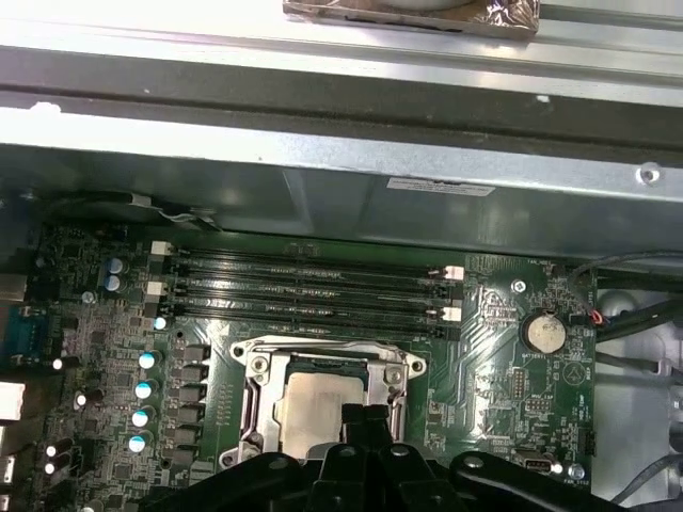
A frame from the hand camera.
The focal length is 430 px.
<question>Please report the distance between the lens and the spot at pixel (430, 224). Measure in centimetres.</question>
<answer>Depth: 17.6 cm.</answer>
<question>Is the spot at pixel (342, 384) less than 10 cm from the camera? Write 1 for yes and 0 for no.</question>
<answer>0</answer>
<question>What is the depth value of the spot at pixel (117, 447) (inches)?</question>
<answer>About 8.5 in.</answer>
